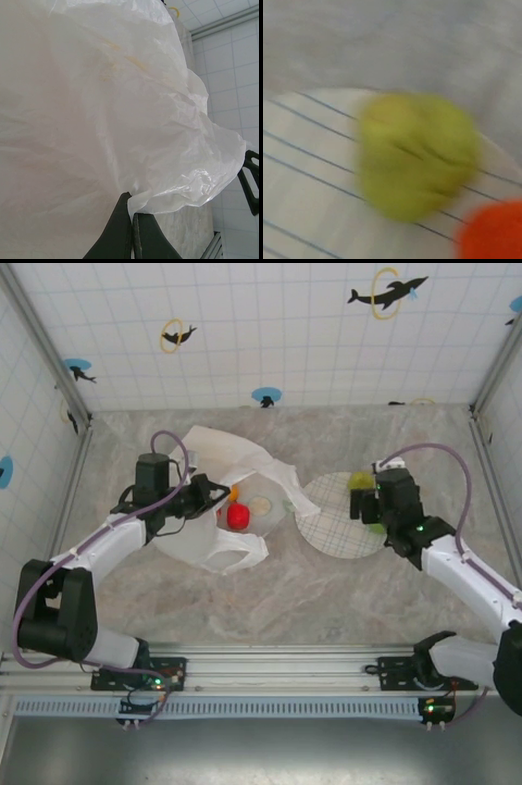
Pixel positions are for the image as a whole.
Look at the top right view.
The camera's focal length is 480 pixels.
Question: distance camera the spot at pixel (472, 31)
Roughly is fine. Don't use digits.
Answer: Thirty-five centimetres

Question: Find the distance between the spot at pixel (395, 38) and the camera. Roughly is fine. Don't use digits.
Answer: Thirty-four centimetres

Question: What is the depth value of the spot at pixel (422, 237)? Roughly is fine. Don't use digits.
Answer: Twenty-six centimetres

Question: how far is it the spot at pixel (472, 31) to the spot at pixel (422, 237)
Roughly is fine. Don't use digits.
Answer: Sixteen centimetres

